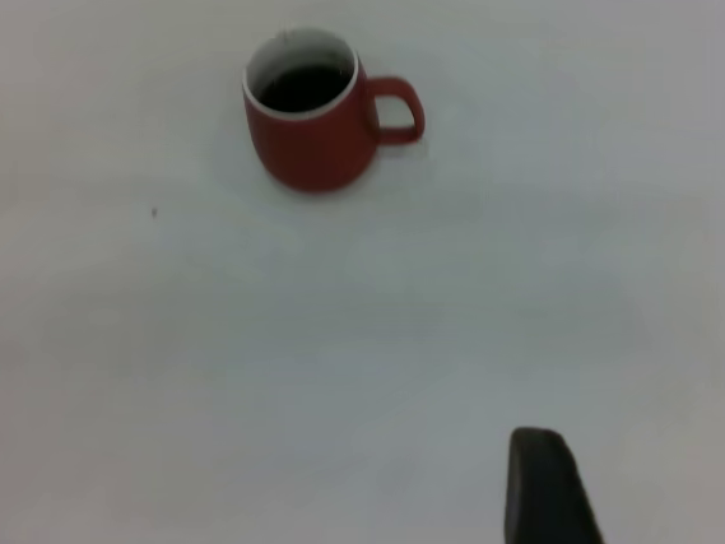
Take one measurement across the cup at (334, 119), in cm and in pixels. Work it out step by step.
Physical span ≈ 11.7 cm
Endpoints: (280, 33), (365, 169)
Span in the image = √((365 - 280)² + (169 - 33)²) = 160 px
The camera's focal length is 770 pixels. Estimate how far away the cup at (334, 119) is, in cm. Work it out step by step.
Depth = focal length · physical span / span in the image = 770 · 11.7 / 160 = 56.3 cm
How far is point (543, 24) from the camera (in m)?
0.647
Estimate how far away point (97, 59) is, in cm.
66.1
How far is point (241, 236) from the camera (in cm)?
56.8
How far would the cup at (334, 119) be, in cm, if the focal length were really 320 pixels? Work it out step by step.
Depth = focal length · physical span / span in the image = 320 · 11.7 / 160 = 23.4 cm
